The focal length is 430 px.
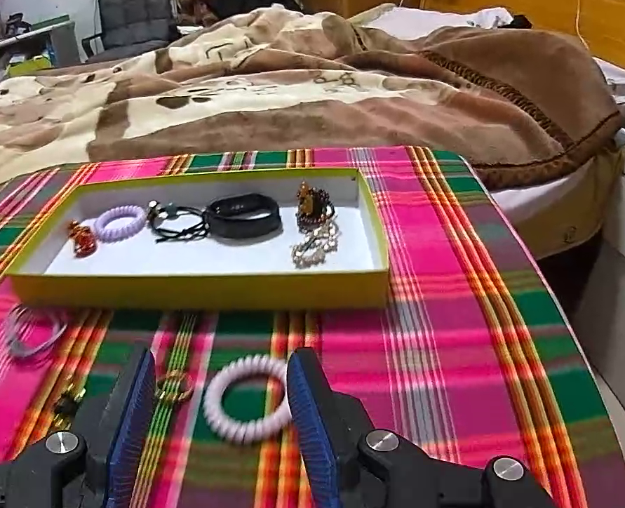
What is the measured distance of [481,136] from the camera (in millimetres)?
696

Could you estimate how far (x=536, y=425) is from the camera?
8.22 inches

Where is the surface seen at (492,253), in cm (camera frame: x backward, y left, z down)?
(-33.7, -15.1, 0.0)

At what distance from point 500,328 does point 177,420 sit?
0.693ft

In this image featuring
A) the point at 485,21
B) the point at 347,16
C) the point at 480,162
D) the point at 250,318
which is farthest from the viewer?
the point at 347,16

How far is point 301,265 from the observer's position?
1.067 ft

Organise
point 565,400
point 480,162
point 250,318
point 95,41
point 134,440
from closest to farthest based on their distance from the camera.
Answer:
point 134,440 < point 565,400 < point 250,318 < point 480,162 < point 95,41

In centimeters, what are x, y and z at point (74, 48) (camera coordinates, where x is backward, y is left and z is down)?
(-207.6, 136.1, -125.4)

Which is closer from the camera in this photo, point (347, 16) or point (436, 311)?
point (436, 311)

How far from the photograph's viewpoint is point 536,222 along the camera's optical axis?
0.711 meters

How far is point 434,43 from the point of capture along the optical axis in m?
1.050

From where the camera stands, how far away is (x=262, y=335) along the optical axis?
0.882 ft

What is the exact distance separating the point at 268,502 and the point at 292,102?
76.8 centimetres

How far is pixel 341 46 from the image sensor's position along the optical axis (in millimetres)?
1264

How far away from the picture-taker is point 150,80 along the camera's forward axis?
3.337 feet

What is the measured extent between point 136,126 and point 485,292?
0.738 m

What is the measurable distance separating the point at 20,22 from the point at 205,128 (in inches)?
87.14

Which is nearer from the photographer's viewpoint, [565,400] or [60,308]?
[565,400]

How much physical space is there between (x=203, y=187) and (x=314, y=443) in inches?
13.31

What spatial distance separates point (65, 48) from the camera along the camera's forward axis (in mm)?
1993

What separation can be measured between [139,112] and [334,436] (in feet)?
2.939

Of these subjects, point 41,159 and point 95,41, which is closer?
point 41,159

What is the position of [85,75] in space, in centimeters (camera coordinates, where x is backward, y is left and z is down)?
(-126.6, 76.4, -63.7)
